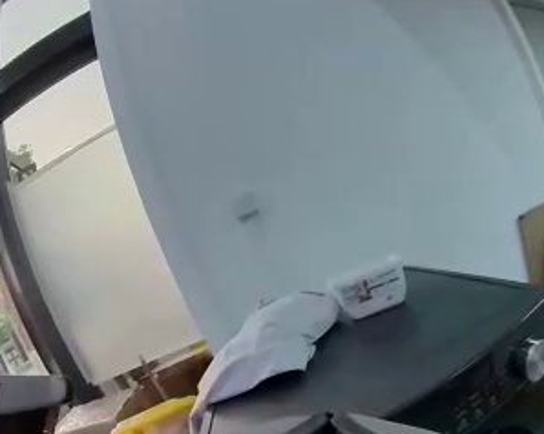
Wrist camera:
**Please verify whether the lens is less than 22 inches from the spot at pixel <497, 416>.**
Yes.

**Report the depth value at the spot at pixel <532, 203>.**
Around 46.5 inches.

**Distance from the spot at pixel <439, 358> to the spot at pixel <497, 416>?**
Around 5.2 inches.

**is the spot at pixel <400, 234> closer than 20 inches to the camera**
No.

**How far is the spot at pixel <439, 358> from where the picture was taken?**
Around 10.9 inches.

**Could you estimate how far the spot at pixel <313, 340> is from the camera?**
Around 19.0 inches.

